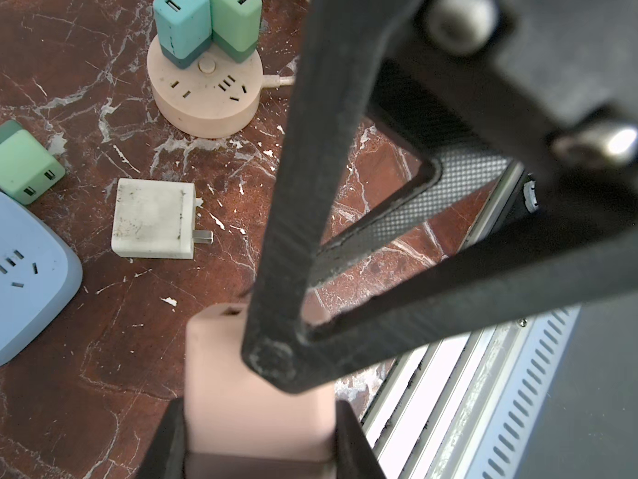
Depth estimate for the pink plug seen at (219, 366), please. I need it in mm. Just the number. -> 75
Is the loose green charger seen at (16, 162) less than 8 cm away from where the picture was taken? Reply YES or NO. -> NO.
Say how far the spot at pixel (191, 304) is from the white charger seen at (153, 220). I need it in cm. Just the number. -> 7.0
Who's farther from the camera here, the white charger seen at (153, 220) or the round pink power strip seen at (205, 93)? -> round pink power strip
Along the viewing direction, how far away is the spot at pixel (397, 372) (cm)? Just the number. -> 28.5
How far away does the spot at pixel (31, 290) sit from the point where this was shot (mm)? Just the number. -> 182
